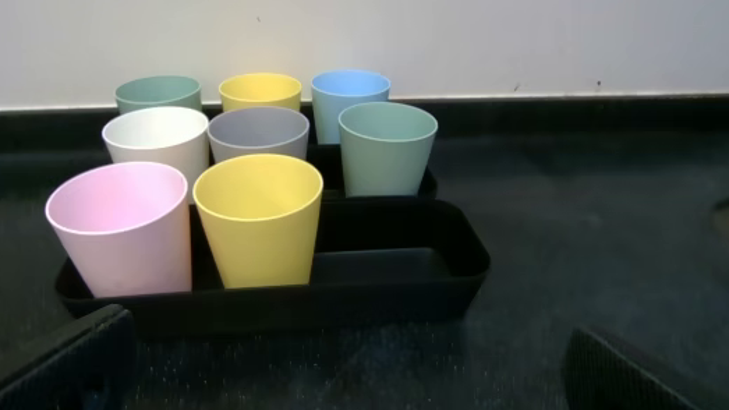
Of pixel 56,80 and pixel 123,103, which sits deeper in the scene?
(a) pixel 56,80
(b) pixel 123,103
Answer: (a) pixel 56,80
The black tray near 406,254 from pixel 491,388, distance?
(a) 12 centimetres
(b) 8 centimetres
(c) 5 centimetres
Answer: (a) 12 centimetres
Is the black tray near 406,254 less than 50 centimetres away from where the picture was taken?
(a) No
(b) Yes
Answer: (b) Yes
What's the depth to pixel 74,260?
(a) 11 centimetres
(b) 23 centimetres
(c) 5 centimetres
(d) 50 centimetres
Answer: (b) 23 centimetres
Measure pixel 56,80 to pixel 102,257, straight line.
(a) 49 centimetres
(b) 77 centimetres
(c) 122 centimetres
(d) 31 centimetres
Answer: (d) 31 centimetres
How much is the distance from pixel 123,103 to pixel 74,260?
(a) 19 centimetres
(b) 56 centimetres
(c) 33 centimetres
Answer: (a) 19 centimetres
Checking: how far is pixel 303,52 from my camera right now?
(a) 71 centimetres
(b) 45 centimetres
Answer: (b) 45 centimetres
